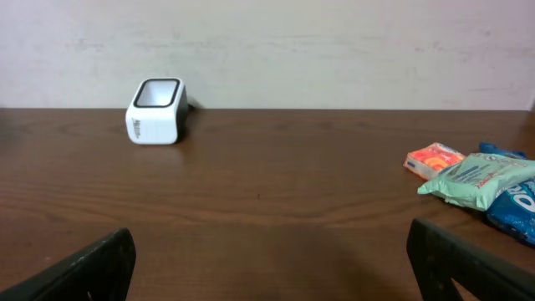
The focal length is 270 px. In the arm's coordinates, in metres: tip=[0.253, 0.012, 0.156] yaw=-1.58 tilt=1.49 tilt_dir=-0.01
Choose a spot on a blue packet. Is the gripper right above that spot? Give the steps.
Blue packet: at (512, 209)
Spot straight below the gripper: below the image
Gap right in the image ≈ 0.274 m
Gap up in the image ≈ 0.167 m
Image right, in the arm's axes = (cos(yaw), sin(yaw)) = (cos(-1.58), sin(-1.58)) = (-0.009, -1.000)
Image up, in the arm's axes = (-sin(yaw), cos(yaw)) = (1.000, -0.009)
Move = gap right × image right + gap up × image up = 0.274 × (-0.009, -1.000) + 0.167 × (1.000, -0.009) = (0.165, -0.276) m
New position = tip + move = (0.253, 0.012) + (0.165, -0.276) = (0.418, -0.264) m
Distance to move = √(0.165² + (-0.276)²) = 0.322 m
Lined up (within 0.02 m)? 0.322 ≥ 0.02, so no
